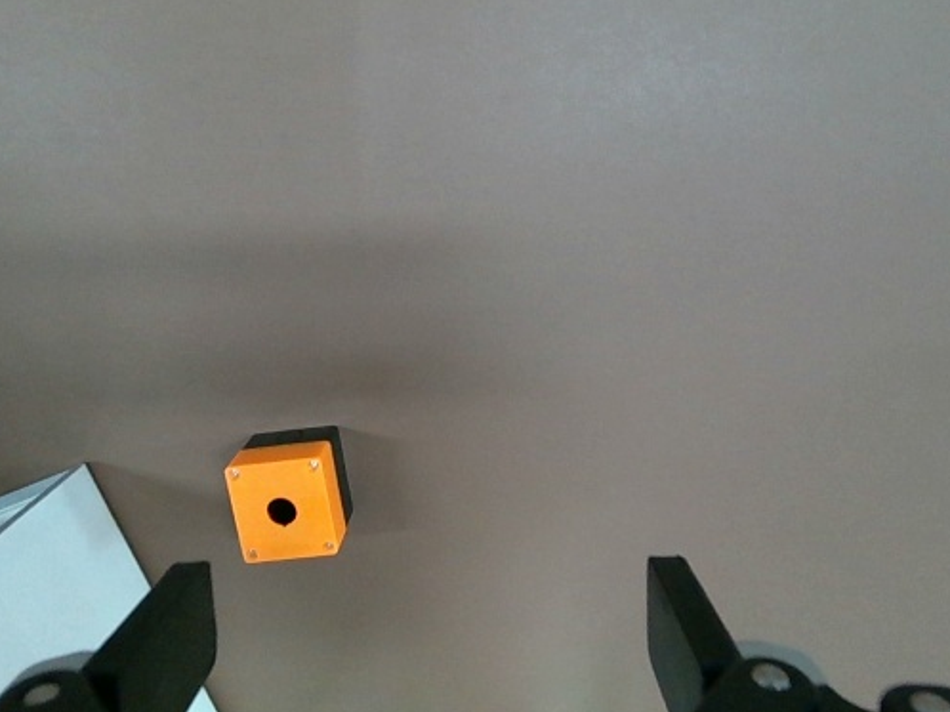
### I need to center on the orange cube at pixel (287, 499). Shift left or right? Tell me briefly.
With the gripper as reference, the orange cube at pixel (287, 499) sits to the left.

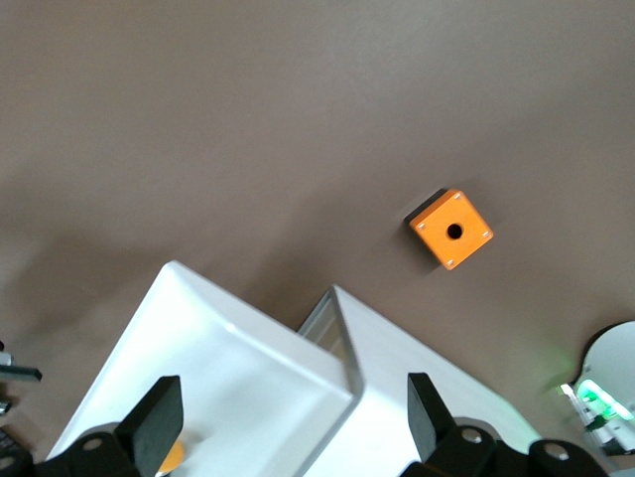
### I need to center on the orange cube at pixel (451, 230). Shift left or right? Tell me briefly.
With the gripper as reference, the orange cube at pixel (451, 230) sits to the right.

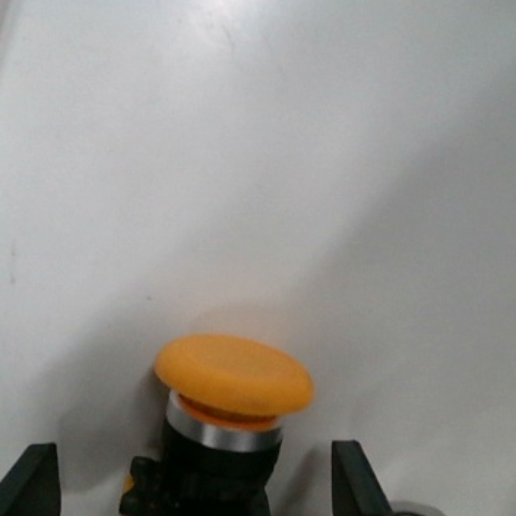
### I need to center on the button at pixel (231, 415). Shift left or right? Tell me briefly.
With the gripper as reference, the button at pixel (231, 415) sits to the right.

